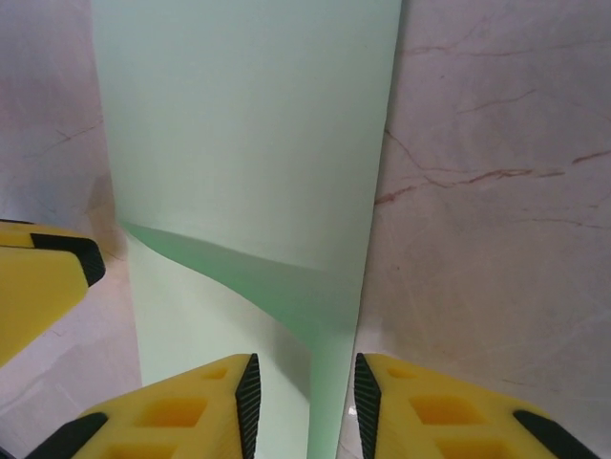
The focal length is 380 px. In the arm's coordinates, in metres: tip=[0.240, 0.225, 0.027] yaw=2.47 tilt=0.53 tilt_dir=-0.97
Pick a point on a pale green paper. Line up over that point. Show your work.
Pale green paper: at (244, 107)
Where the gripper would land: (336, 337)
Error right in the picture ≈ -0.026 m
Error up in the picture ≈ 0.063 m
Picture right, in the arm's axes = (cos(yaw), sin(yaw)) = (cos(2.47), sin(2.47)) = (-0.783, 0.622)
Picture up, in the arm's axes = (-sin(yaw), cos(yaw)) = (-0.622, -0.783)
Move = error right * picture right + error up * picture up = -0.026 * (-0.783, 0.622) + 0.063 * (-0.622, -0.783) = (-0.019, -0.066) m
Target = tip + move = (0.240, 0.225) + (-0.019, -0.066) = (0.221, 0.159) m
Distance to move = sqrt((-0.019)^2 + (-0.066)^2) = 0.069 m
Lined up before the move (within 0.02 m)? 0.069 >= 0.02, so no
